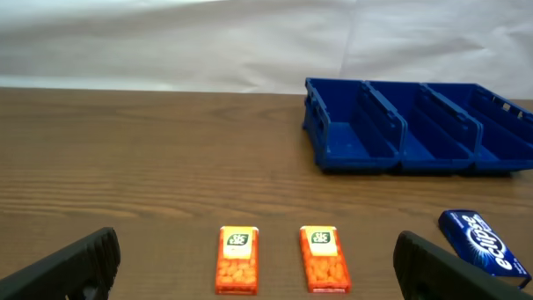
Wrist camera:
Question: Rotating the image by a full turn, which half holds the blue three-compartment tray at (373,125), right or left?
Answer: right

Question: Suppose the blue pack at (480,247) gets nudged to the left in the picture; would it end up more centred?
Answer: yes

Question: From the wrist camera's view, if the gripper slides left, is it moving toward or away from the blue pack?
Answer: away from

